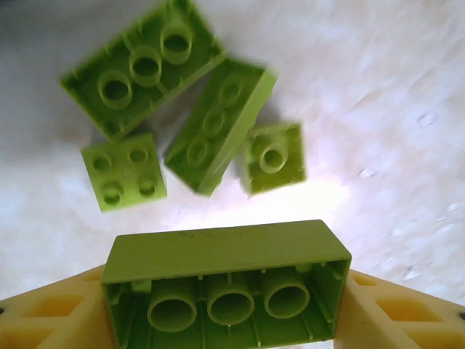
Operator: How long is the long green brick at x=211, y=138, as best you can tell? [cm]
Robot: approx. 6.2 centimetres
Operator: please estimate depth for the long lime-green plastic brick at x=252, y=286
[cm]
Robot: approx. 8.3 centimetres
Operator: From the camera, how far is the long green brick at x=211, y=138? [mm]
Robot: approx. 135 millimetres
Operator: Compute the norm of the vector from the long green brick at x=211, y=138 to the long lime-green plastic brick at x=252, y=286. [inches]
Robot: approx. 2.9 inches
